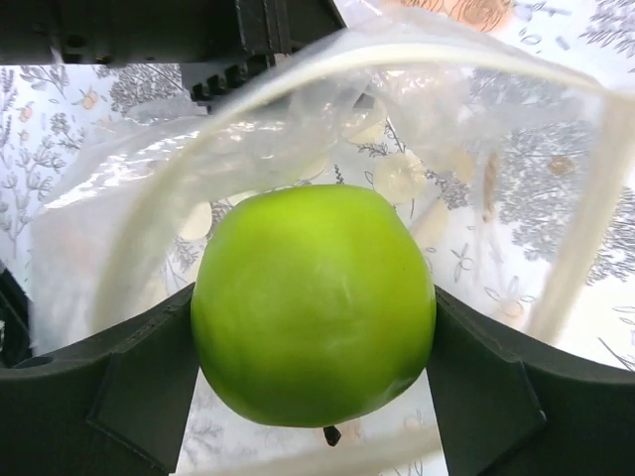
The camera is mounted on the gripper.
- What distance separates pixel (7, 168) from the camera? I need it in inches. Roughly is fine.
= 13
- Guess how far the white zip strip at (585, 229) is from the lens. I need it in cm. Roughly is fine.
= 19
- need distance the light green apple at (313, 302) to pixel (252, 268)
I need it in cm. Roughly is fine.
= 2
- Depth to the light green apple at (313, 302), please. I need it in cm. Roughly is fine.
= 9
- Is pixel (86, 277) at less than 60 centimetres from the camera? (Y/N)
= Y
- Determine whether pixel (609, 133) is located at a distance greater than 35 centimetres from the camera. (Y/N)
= N
